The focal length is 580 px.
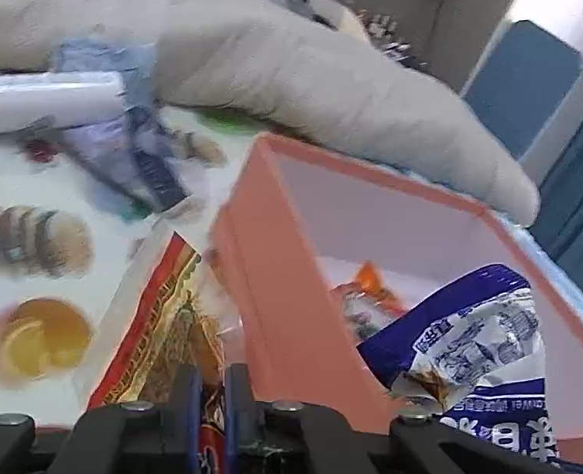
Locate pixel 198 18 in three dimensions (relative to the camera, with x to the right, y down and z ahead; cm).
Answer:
(-12.5, -30.9, 77.2)

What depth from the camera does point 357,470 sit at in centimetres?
8.1

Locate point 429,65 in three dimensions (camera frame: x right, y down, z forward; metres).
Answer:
(0.554, -0.668, 2.173)

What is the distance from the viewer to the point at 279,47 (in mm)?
850

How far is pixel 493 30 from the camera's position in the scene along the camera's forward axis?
6.287 ft

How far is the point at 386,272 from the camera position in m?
0.671

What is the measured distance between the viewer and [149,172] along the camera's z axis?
0.554 m

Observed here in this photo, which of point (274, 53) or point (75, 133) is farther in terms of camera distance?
point (274, 53)

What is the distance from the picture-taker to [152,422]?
0.101 meters

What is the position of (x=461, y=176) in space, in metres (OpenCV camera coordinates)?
(0.298, -0.105, 0.981)

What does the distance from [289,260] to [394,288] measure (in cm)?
26.7

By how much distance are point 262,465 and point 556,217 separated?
2643 millimetres

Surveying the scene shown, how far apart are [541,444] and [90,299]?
0.338 metres

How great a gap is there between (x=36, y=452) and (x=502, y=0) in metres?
2.167

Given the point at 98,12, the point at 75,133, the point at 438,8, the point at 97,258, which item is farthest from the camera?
the point at 438,8

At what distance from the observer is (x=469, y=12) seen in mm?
2020

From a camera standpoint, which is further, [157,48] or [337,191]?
[157,48]

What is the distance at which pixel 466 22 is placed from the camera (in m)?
2.028

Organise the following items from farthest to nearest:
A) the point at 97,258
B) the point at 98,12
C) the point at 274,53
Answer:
the point at 274,53
the point at 98,12
the point at 97,258

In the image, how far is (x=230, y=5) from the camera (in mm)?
882

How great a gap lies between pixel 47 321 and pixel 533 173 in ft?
7.967

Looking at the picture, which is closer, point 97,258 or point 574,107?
point 97,258

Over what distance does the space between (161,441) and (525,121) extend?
6.304 feet
